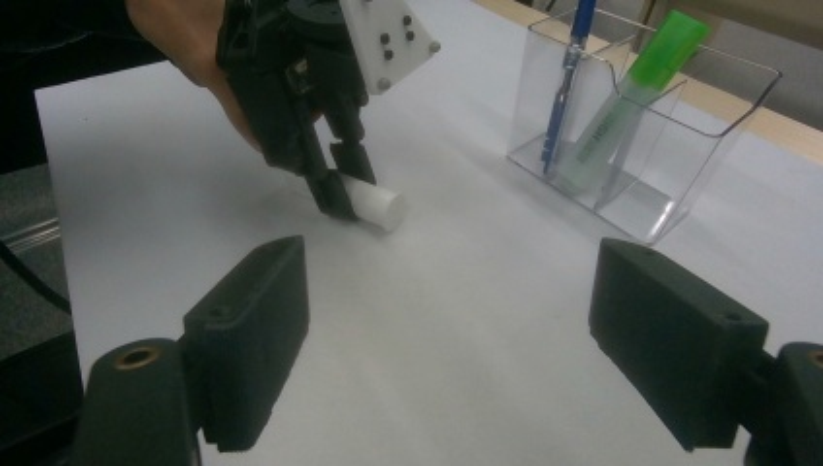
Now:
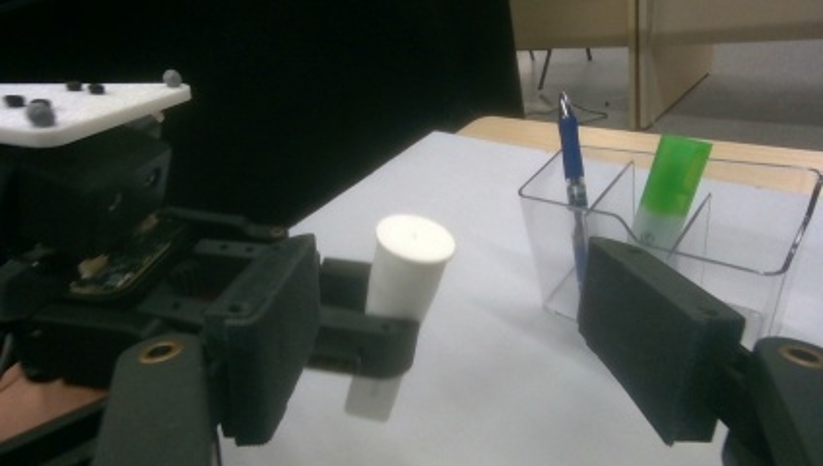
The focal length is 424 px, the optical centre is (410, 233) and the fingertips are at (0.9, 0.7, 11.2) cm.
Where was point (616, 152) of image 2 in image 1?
[622, 22]
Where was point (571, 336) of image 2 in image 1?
[523, 183]
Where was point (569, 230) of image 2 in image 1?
[556, 87]
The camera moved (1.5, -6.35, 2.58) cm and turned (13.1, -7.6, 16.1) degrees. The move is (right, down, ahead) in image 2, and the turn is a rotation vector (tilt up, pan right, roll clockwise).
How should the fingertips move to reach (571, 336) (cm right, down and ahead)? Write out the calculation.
Same point in image 1: (523, 183)
Lens distortion: small
With the camera's turn undone = (523, 183) rotated by (-13.1, 7.6, -16.1) degrees = (578, 241)
Shift in y = 241 - 336 = -95 px
Pixels from centre = 241 - 233 = 8 px
Depth = (focal length * move down - pixels from centre * move ahead) / shift = (424 * (-6.35) - 8 * 2.58) / (-95) = (-2692.4 - 20.64) / (-95) = -2713.04 / (-95) = 28.6 cm
Right of the camera = (x - centre x) * depth / focal length = (571 - 410) * 28.6 / 424 = 10.9 cm
Down from the camera = (y - centre y) * depth / focal length = (336 - 233) * 28.6 / 424 = 6.9 cm
Offset = (right, down, depth) - fingertips = (10.9, 6.9, 28.6) - (0.9, 0.7, 11.2) = (10.0, 6.2, 17.4) cm
If I closed now, would that point be between the fingertips? no
